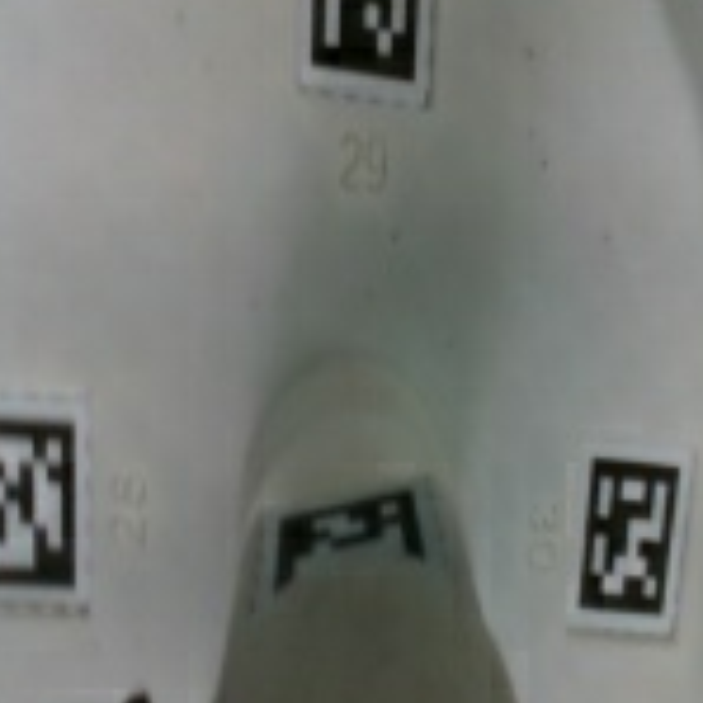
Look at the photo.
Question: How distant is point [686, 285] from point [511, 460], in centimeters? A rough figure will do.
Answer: I get 4cm.

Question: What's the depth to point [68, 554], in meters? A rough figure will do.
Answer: Point [68, 554] sits about 0.15m away.

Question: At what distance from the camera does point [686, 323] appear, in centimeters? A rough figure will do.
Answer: The camera is 15cm from point [686, 323].

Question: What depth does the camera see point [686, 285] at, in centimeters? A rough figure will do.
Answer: 15cm or so.

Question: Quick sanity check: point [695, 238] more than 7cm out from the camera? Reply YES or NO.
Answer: YES

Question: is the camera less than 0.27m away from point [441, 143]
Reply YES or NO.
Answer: YES

